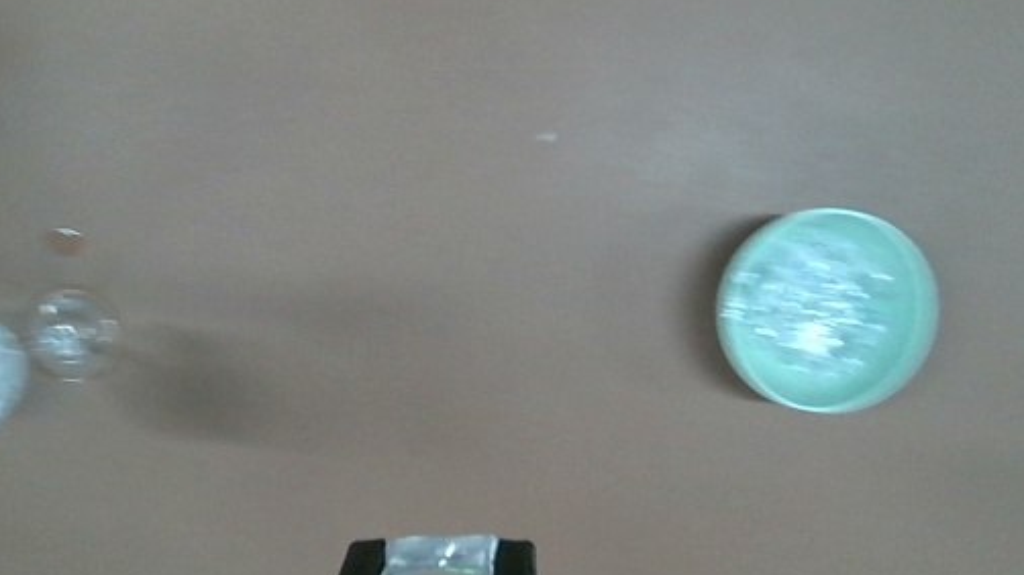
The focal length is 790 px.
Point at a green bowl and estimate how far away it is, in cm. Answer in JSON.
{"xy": [825, 308], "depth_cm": 54.0}
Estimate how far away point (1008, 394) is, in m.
0.568
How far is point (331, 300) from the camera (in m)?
0.574
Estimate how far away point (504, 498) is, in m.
0.587
